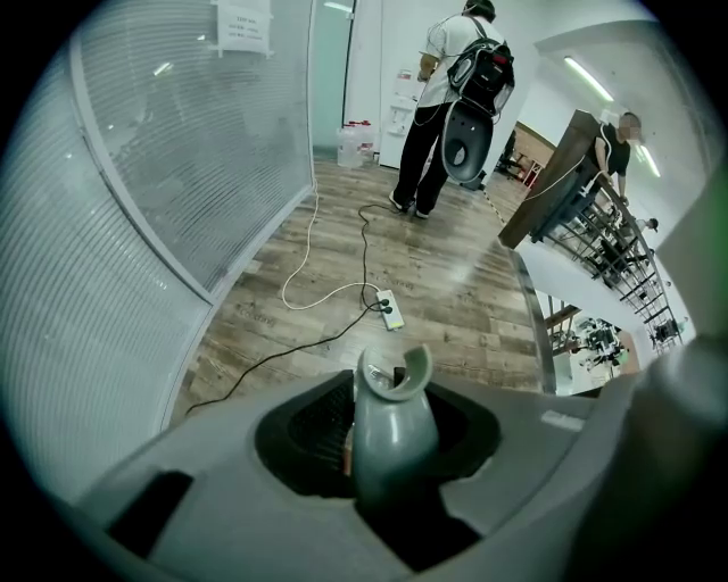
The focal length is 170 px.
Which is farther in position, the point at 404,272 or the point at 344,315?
the point at 404,272

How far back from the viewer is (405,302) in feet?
3.06

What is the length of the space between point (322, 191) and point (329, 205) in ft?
0.91

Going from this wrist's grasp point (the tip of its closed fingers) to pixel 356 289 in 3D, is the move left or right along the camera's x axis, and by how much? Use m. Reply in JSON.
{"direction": "left", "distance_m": 0.073}

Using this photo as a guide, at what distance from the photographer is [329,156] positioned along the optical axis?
217.6 cm

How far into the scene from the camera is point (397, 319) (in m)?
0.83

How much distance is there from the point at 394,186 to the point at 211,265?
70.53 inches

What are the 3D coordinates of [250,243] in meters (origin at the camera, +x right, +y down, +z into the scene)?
(-0.772, -0.291, 0.985)

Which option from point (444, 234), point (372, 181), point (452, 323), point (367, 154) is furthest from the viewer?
point (367, 154)

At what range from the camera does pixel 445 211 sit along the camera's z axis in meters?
1.56

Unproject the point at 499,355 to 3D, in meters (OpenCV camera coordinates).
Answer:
(0.747, 0.384, 0.802)

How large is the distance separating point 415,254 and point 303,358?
0.94 m

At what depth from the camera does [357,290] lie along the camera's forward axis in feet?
3.09

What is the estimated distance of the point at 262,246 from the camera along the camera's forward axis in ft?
3.48

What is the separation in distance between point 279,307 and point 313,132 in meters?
2.60

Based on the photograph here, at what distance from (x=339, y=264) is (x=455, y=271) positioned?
0.78 metres

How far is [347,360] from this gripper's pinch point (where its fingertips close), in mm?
689

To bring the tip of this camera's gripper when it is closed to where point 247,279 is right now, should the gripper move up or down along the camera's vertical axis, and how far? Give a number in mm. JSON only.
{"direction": "up", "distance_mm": 107}

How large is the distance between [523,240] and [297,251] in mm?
2041

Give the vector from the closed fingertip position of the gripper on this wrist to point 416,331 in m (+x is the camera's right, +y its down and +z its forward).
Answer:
(0.240, 0.169, 0.736)

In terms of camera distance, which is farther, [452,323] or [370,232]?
[370,232]

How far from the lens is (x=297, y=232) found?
1159 mm

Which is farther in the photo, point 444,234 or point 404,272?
point 444,234

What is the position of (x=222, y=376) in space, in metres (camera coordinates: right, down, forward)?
(-0.679, 0.415, 0.605)

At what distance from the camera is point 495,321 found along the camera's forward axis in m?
0.93

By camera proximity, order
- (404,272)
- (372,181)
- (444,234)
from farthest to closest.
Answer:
(372,181), (444,234), (404,272)

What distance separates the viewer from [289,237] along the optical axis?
1.13 m
